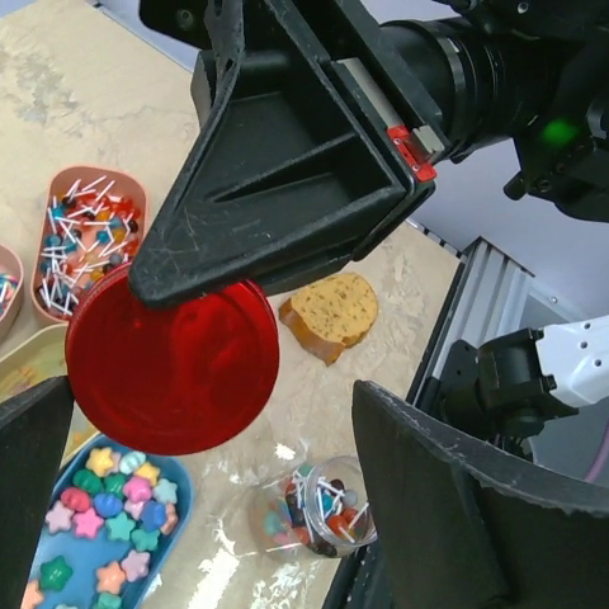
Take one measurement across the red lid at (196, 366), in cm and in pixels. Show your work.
Actual size ≈ 6.2 cm
Edges: (66, 349), (276, 377)
Size in the image = √((276 − 66)² + (377 − 349)²) = 212 px
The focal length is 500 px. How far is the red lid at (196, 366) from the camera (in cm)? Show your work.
Depth = focal length × actual size ÷ size in the image = 500 × 6.2 ÷ 212 = 14.6 cm
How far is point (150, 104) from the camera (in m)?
0.659
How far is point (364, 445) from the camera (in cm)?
13.3
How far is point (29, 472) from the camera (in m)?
0.116
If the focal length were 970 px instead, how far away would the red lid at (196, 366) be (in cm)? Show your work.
Depth = focal length × actual size ÷ size in the image = 970 × 6.2 ÷ 212 = 28.4 cm
